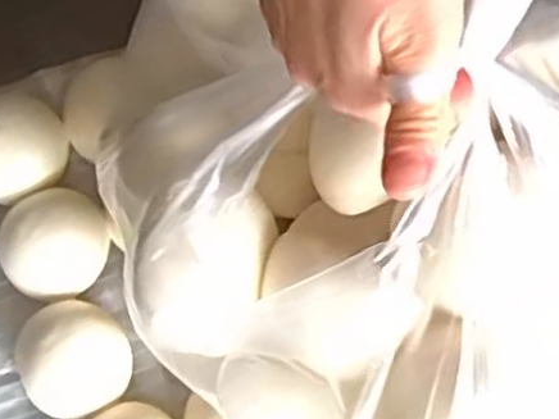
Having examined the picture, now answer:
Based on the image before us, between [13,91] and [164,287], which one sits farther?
[13,91]

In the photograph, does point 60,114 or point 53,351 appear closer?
point 53,351

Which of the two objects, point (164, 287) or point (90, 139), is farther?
point (90, 139)

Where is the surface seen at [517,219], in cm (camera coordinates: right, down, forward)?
(9.8, 0.4, 38.2)

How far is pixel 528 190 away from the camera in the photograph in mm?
370

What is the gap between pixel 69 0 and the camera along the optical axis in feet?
4.061

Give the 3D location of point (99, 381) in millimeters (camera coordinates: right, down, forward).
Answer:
(-140, 134, 673)

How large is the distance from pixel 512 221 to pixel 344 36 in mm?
126

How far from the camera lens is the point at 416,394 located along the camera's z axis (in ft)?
1.353

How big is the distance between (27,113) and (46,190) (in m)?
0.064

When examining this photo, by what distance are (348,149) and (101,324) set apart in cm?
32.9

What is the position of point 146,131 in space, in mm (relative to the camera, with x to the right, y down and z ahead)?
(-74, -44, 489)

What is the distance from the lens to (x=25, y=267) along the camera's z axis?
0.667 meters

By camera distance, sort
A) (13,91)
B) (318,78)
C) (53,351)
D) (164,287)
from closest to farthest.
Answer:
(318,78), (164,287), (53,351), (13,91)

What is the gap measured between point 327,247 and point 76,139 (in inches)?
13.59

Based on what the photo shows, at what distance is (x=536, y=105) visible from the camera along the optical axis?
0.355 metres

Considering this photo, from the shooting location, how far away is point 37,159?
0.688 meters

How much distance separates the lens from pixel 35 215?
0.672m

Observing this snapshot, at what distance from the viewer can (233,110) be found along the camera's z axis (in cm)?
44.0

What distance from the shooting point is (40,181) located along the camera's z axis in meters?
0.694

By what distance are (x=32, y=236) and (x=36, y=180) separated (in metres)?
0.054

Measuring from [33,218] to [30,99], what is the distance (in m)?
0.103

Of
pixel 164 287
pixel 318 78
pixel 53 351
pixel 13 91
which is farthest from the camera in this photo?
pixel 13 91
